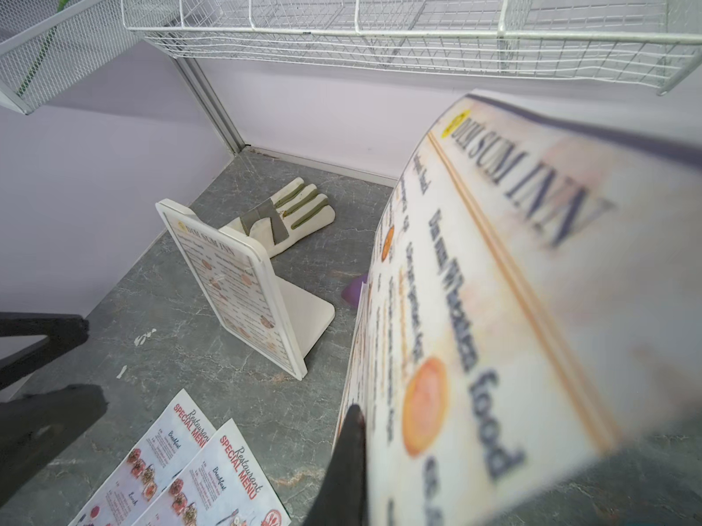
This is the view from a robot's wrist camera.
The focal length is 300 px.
Would you say the surface at x=599, y=502 or the surface at x=241, y=449 is farther from the camera? Answer in JSON. -> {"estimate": "surface at x=241, y=449"}
Find the real distance, not the image one, between the surface at x=28, y=180 and the surface at x=599, y=502. Use millimetres. Answer in JSON. -> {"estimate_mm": 852}
How far is the surface at x=43, y=162 from where the picture was taken, in millimetres? Answer in JSON. -> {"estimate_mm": 494}
